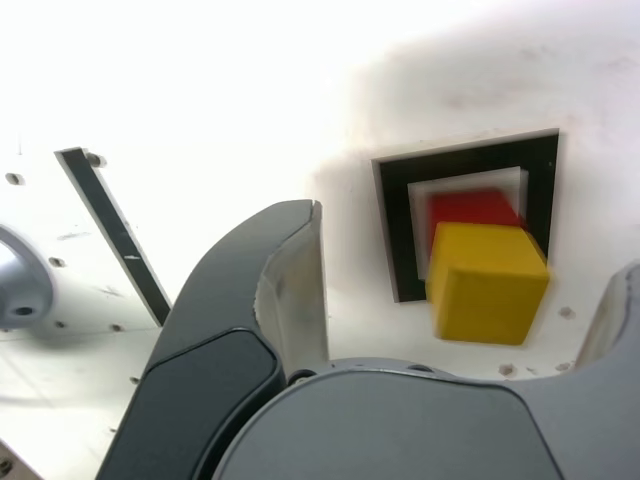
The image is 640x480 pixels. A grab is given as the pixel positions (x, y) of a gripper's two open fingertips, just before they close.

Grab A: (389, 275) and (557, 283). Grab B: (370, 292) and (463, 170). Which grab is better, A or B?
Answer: A

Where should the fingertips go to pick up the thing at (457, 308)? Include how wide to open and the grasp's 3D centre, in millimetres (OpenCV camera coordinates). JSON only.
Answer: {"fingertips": [[431, 320], [537, 210]], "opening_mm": 78, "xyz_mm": [80, 15, 191]}

